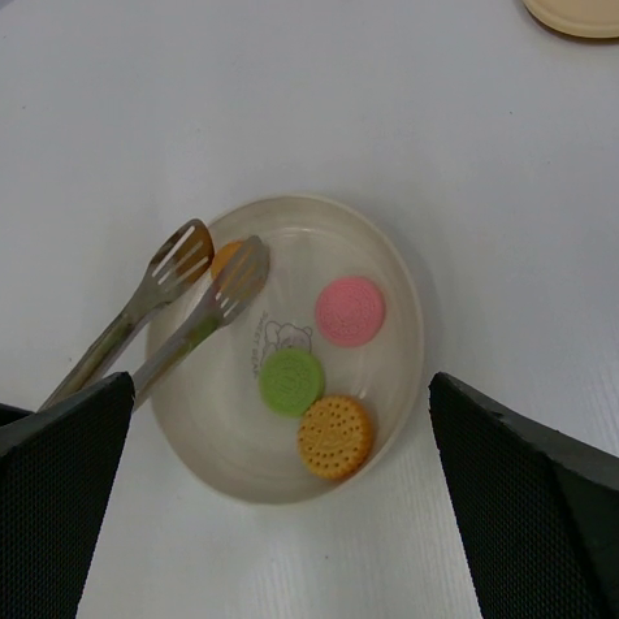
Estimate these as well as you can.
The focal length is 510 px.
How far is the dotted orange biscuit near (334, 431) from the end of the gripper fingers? Roughly 15.6 cm.
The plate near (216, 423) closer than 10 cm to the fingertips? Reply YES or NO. NO.
